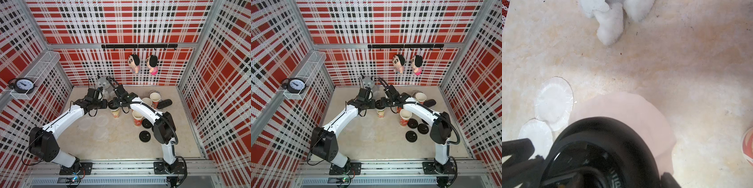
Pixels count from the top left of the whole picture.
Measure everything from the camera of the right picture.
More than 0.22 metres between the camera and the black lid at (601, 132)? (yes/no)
no

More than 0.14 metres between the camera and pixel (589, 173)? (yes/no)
no

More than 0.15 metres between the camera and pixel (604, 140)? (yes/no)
no

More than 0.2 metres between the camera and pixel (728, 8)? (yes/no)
yes

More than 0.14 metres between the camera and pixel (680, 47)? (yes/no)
yes

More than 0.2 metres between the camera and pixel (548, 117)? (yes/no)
yes

